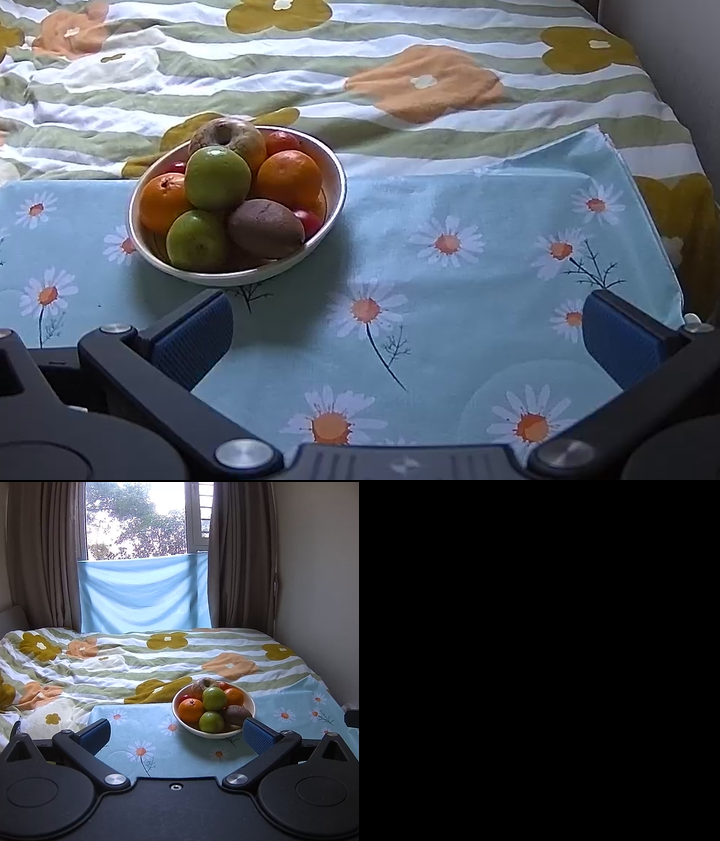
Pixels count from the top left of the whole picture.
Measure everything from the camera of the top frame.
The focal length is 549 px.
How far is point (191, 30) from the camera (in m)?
1.19
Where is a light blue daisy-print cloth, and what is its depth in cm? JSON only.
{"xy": [456, 273], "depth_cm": 44.1}
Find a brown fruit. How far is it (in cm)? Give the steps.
Position in the image: (265, 228)
Opposite edges: (237, 207), (294, 253)
Apparent size = sqrt((294 - 237)**2 + (253 - 207)**2) = 73 px
Actual size ~ 5.7 cm
Distance from the camera = focal length * actual size / apparent size = 549 * 5.7 / 73 = 42.9 cm
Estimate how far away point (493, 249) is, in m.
0.46
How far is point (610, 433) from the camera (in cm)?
6.1
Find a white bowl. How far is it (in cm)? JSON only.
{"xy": [333, 184], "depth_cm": 48.9}
